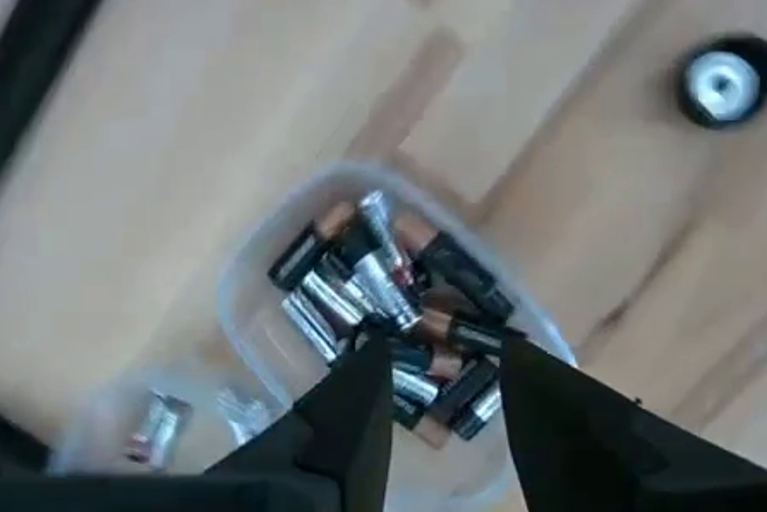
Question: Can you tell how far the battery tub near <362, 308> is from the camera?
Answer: 259 mm.

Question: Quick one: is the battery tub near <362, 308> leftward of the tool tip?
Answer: Yep.

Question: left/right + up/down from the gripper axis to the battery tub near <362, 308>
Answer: Left: 28 mm, then down: 50 mm.

